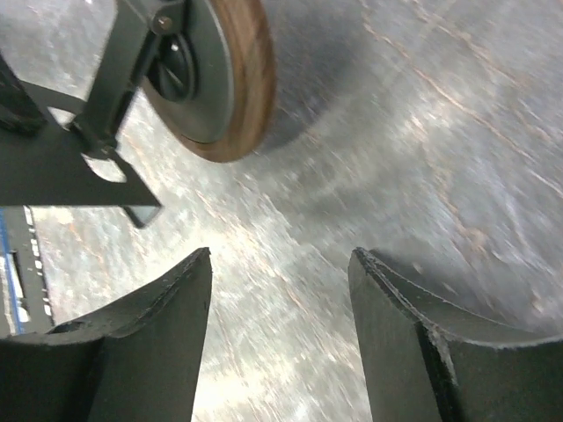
In camera coordinates, pixel (544, 216) has a depth of 116 millimetres.
Of pixel (84, 84) and pixel (295, 19), the camera is closer to pixel (295, 19).
From the viewpoint of this photo, pixel (46, 121) is 135 millimetres away.
Measured from the camera, pixel (244, 311) is 190 millimetres away.
The 3D distance between pixel (544, 216) and pixel (98, 288) comes to 271 millimetres.
